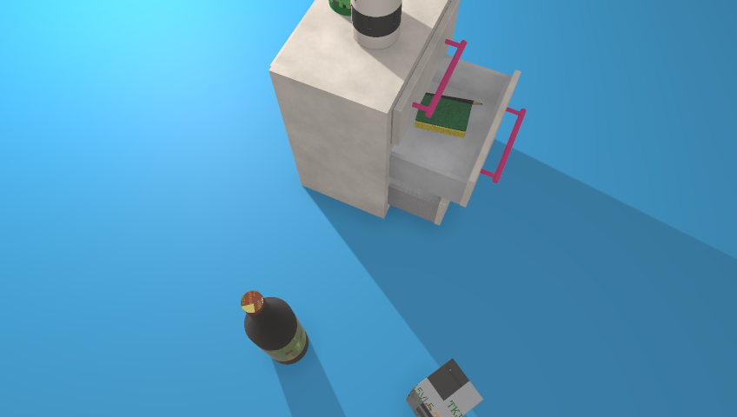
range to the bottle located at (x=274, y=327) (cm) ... 72.5
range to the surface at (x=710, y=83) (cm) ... 117.5
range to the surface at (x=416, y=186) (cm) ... 91.4
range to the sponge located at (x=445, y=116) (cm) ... 94.8
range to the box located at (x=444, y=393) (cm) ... 69.8
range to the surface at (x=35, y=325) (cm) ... 95.2
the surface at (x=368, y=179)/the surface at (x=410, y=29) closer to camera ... surface at (x=410, y=29)
